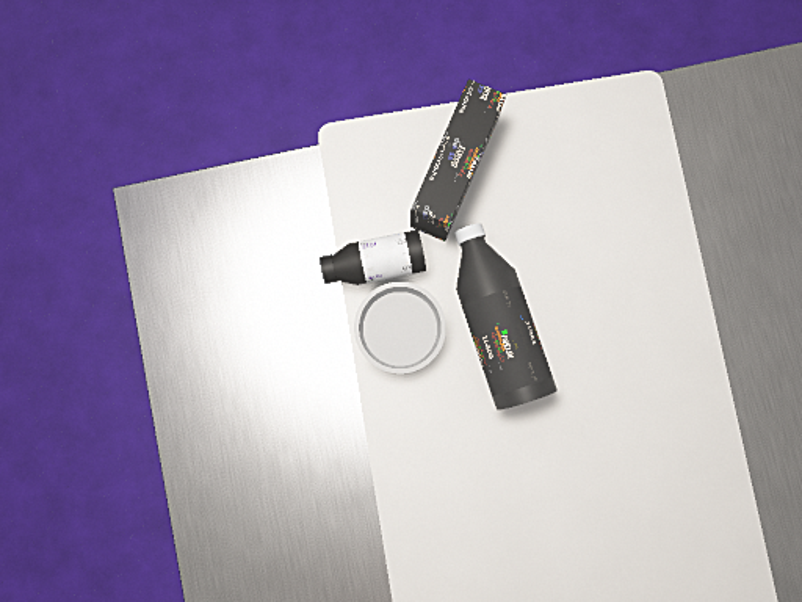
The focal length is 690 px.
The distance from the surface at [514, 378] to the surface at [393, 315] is 14.6 cm.
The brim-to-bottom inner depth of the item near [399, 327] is 2.0 cm.
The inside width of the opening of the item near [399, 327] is 8.5 cm.
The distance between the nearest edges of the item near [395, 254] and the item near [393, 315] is 0.5 cm.
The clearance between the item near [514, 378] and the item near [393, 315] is 2.0 cm.
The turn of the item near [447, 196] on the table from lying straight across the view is 66°.
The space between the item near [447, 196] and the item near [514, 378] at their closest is 0.6 cm.
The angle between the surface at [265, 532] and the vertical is 90°.
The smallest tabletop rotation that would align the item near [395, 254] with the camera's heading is 82°.
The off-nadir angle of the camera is 7°.
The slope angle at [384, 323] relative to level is 0°.
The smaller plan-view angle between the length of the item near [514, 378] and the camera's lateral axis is 72°.
